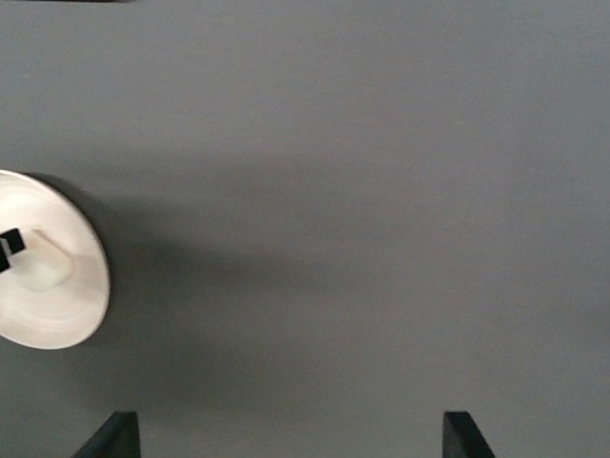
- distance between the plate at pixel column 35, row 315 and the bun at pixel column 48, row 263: 2.8 inches
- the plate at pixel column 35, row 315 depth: 22.3 inches
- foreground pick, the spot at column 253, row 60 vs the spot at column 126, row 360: the spot at column 253, row 60
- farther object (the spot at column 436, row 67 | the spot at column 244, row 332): the spot at column 244, row 332
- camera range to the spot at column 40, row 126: 19.4 inches
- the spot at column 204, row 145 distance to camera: 18.2 inches
